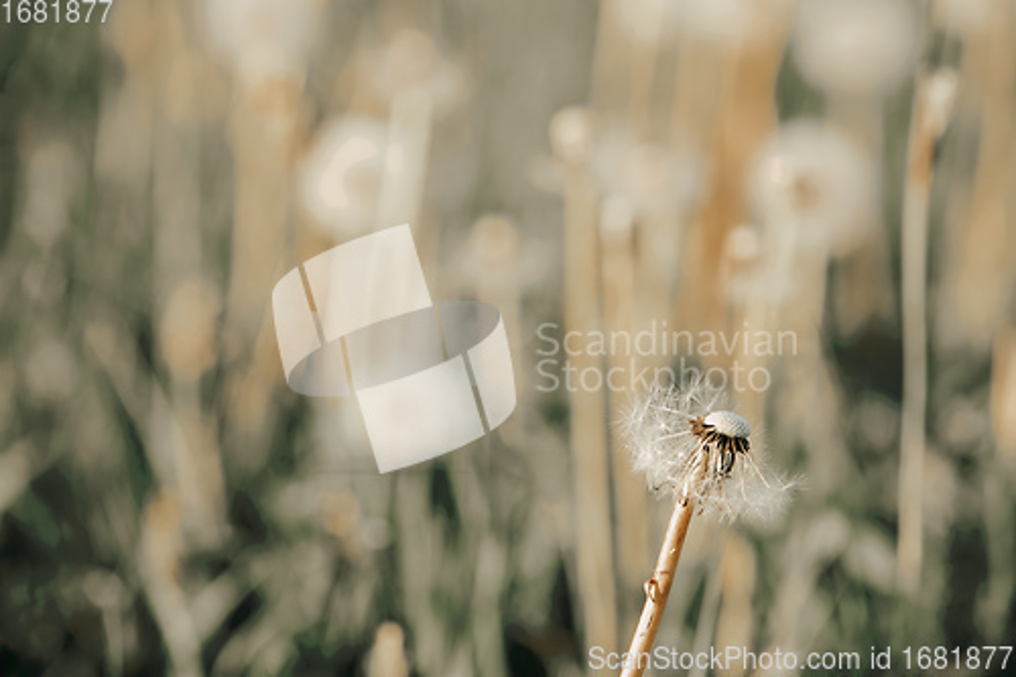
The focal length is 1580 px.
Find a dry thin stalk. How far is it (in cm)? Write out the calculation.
Position in the image: (588, 399)
Opposite edges: (572, 110), (604, 647)
Size in the image = sqrt((604 - 572)**2 + (647 - 110)**2) = 538 px
Actual size ~ 14.1 cm
Distance = focal length * actual size / size in the image = 1580 * 14.1 / 538 = 41.4 cm
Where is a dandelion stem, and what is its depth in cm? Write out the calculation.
Position in the image: (663, 578)
Opposite edges: (630, 675), (702, 458)
Size in the image = sqrt((702 - 630)**2 + (675 - 458)**2) = 229 px
Actual size ~ 5.0 cm
Distance = focal length * actual size / size in the image = 1580 * 5.0 / 229 = 34.5 cm
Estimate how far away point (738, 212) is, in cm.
40.8
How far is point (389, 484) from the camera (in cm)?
41.8
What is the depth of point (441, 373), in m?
0.413
